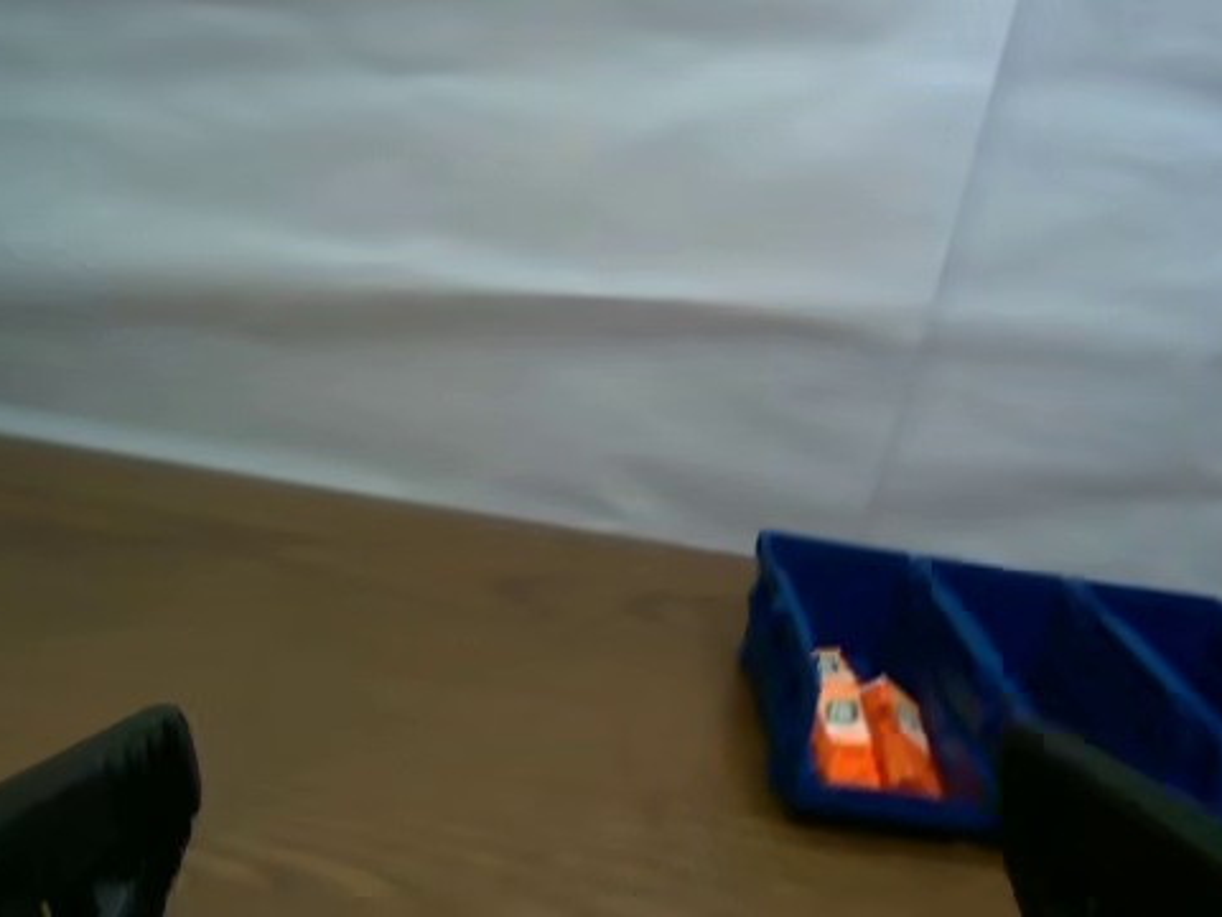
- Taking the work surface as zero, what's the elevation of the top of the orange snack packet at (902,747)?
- about 42 millimeters
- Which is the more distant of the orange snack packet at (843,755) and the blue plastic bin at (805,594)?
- the blue plastic bin
